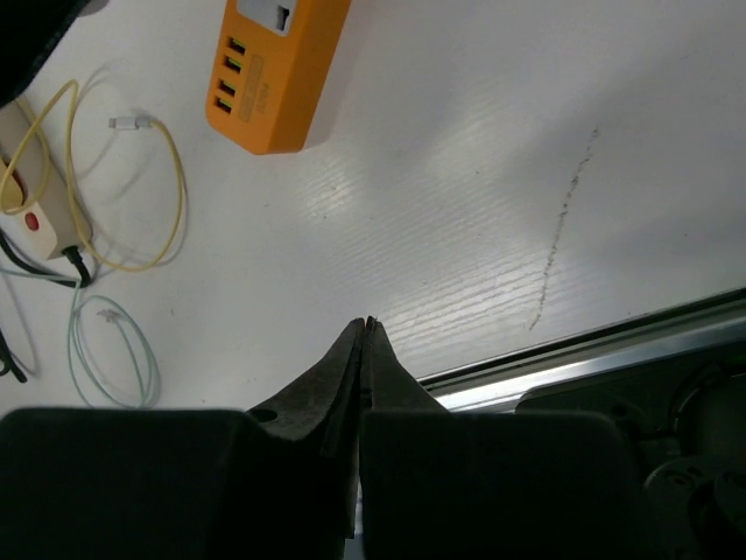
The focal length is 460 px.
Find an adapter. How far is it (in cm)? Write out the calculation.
Location: (278, 43)
Edge pixels: (216, 58), (324, 82)
Apparent size = sqrt((324 - 216)^2 + (82 - 58)^2) = 111 px
Physical size: about 5.7 cm
Depth = focal length * physical size / apparent size = 460 * 5.7 / 111 = 23.6 cm
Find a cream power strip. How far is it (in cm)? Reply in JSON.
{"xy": [48, 224], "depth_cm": 37.0}
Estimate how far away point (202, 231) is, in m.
0.326
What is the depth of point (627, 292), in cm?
20.5
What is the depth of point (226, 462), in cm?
3.2
